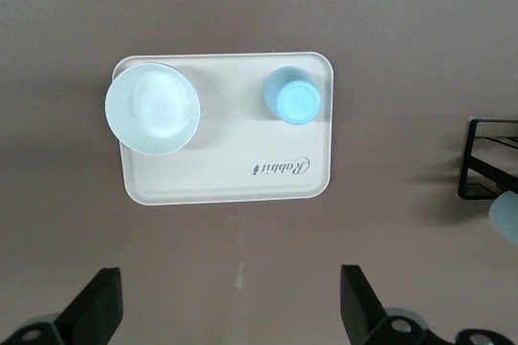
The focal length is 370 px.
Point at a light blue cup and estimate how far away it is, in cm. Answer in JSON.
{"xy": [292, 97], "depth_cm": 43.0}
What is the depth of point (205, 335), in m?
0.635
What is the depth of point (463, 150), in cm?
57.9
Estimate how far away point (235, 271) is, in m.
0.607
